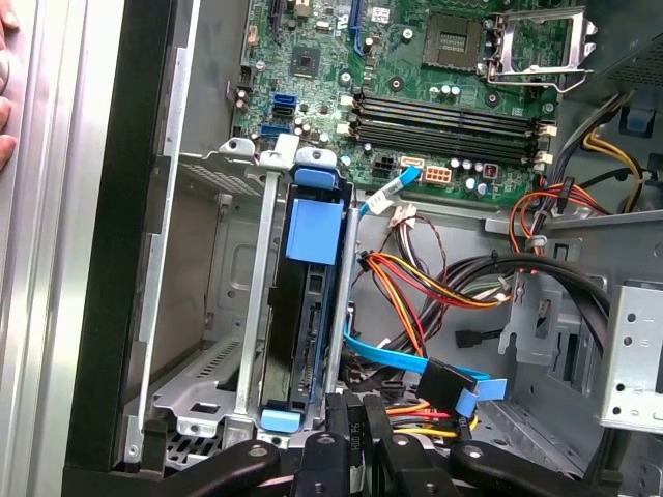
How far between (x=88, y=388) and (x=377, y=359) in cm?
13.8

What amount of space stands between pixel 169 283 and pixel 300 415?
0.371 ft

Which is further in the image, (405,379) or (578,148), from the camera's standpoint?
(578,148)

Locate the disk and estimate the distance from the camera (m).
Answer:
(301,312), 0.181 m

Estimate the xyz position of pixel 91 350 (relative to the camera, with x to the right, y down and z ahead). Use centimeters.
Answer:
(-9.5, 3.8, 16.1)

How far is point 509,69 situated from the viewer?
30.6cm

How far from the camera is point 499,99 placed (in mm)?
315

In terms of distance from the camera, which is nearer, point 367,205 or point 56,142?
point 367,205

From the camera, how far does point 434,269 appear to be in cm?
32.8

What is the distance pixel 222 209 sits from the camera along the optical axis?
0.330m

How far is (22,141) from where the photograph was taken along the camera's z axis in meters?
0.334

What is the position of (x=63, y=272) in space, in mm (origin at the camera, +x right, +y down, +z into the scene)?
(-222, 16, 337)

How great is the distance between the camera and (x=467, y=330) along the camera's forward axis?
12.98 inches

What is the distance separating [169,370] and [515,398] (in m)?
0.255

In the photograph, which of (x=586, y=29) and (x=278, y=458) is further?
(x=586, y=29)

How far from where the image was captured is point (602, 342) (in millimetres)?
206

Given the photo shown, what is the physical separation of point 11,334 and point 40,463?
0.362 feet

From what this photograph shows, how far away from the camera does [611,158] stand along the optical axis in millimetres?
325
